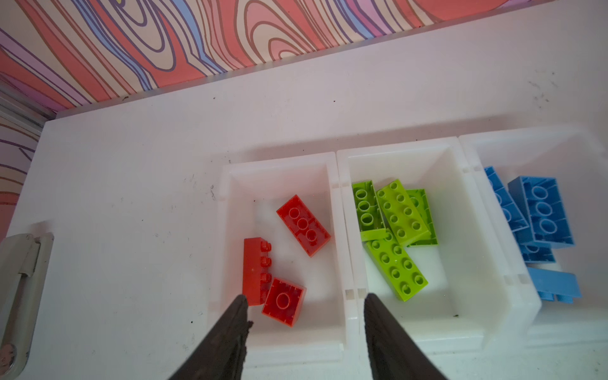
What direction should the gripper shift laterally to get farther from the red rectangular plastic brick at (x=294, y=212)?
right
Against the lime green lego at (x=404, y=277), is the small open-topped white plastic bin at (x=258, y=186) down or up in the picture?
up
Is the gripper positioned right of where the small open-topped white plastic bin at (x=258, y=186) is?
yes
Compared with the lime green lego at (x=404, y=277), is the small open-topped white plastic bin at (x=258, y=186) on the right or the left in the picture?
left
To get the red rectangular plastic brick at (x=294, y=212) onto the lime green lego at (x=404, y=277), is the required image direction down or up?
down
